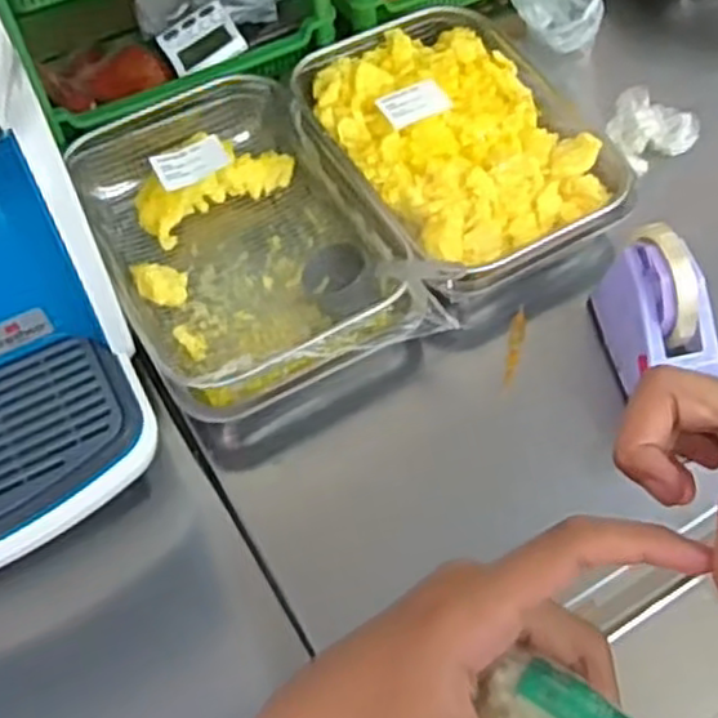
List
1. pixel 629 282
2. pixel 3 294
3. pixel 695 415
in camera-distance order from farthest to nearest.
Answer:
pixel 629 282, pixel 3 294, pixel 695 415

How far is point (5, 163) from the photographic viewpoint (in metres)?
0.466

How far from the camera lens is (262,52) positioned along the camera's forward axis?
0.836m

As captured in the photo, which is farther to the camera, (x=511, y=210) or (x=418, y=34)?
(x=418, y=34)

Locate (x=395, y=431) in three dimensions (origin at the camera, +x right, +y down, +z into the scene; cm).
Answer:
(3.1, 6.1, 73.7)

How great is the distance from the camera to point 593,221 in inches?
29.06

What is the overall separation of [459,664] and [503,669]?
1.8 centimetres

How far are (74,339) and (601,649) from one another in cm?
45.9

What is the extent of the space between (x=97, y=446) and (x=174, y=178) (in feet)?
0.843

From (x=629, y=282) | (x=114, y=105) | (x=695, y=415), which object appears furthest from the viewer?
(x=114, y=105)

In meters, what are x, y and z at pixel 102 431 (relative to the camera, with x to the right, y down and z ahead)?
(-0.168, 0.049, 0.595)

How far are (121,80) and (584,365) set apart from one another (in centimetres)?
49.8

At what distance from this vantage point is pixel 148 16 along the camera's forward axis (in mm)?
841

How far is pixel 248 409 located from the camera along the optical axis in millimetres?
667

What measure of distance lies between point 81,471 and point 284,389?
0.515 feet

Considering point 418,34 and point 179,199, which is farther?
point 418,34

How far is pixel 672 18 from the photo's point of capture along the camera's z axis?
1008mm

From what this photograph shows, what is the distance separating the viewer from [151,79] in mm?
856

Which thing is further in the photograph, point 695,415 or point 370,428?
point 370,428

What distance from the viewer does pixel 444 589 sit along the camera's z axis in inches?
10.67

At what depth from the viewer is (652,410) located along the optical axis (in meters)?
0.282

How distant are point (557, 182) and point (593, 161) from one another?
4.8 cm

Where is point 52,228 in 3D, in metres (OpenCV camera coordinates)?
(-0.171, -0.072, 0.513)
